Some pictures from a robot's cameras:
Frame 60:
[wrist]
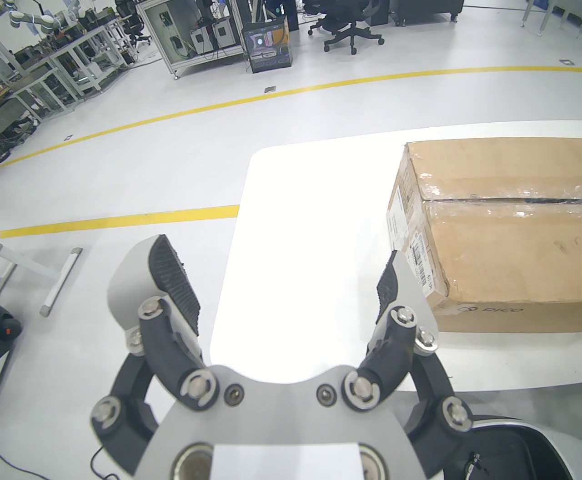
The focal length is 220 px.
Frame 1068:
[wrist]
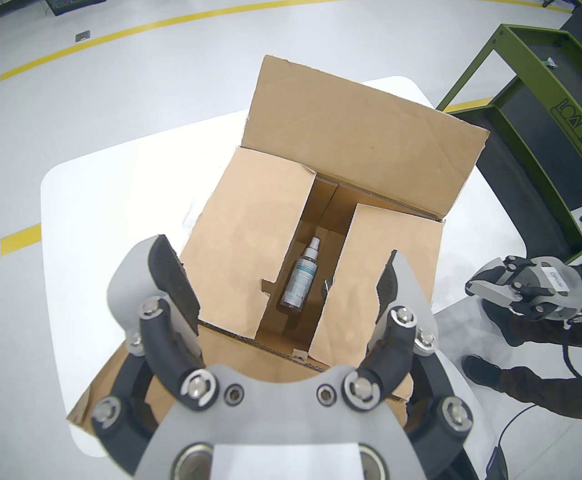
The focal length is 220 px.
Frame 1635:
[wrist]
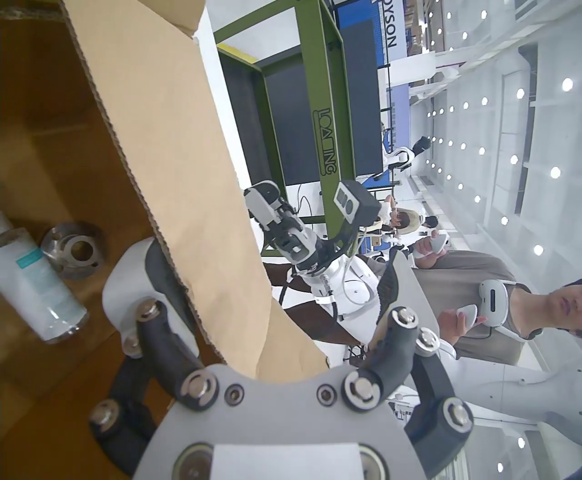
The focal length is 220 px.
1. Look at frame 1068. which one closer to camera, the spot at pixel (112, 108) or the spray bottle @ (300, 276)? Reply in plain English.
Measured from the camera, the closer of the spot at pixel (112, 108) and the spray bottle @ (300, 276) is the spray bottle @ (300, 276).
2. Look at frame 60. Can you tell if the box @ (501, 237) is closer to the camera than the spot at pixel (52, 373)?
yes
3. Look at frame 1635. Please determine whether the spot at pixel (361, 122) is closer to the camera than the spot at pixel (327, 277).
no
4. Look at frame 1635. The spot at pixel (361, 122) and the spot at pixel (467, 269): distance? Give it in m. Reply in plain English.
The distance of the spot at pixel (361, 122) from the spot at pixel (467, 269) is about 0.816 m.
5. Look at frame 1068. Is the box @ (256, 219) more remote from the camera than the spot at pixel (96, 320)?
no
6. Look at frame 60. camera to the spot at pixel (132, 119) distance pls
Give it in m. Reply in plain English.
Relative to the camera, the spot at pixel (132, 119) sits at a depth of 2.450 m.
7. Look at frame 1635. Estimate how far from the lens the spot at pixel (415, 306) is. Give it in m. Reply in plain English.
The z-distance from the camera to the spot at pixel (415, 306) is 0.087 m.
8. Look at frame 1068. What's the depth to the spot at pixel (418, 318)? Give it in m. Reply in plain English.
The z-distance from the camera to the spot at pixel (418, 318) is 0.086 m.
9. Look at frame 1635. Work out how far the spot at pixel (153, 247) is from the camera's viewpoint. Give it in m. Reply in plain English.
The spot at pixel (153, 247) has a depth from the camera of 0.093 m.
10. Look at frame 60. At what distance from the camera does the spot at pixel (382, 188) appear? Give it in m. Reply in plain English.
The distance from the camera to the spot at pixel (382, 188) is 0.486 m.
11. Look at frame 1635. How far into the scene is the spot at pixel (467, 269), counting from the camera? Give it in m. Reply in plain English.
The distance between the lens and the spot at pixel (467, 269) is 0.808 m.
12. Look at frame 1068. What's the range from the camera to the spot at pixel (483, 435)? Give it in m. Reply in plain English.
The spot at pixel (483, 435) lies at roughly 0.575 m from the camera.
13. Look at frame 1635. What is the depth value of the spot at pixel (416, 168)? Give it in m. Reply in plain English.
The camera's distance to the spot at pixel (416, 168) comes out to 5.881 m.
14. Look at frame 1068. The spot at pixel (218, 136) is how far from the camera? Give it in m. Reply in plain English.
The depth of the spot at pixel (218, 136) is 0.500 m.
